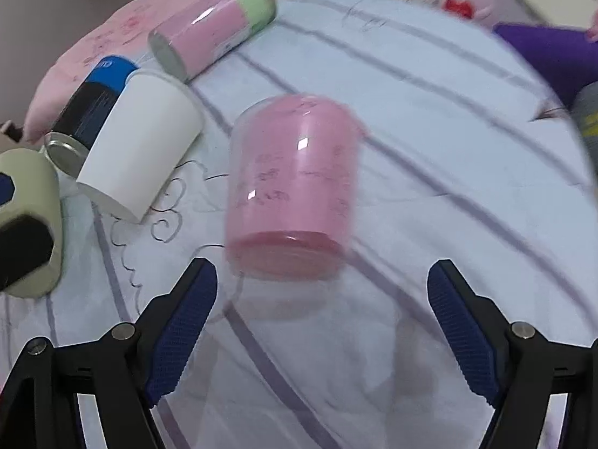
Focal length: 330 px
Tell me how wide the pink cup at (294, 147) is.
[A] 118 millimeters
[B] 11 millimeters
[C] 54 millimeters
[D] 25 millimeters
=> C
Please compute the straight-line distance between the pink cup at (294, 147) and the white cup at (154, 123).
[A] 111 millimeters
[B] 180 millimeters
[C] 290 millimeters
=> A
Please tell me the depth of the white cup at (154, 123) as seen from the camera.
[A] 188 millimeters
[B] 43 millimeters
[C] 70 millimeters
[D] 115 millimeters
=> A
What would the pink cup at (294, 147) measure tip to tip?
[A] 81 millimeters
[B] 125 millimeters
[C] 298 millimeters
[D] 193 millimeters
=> A
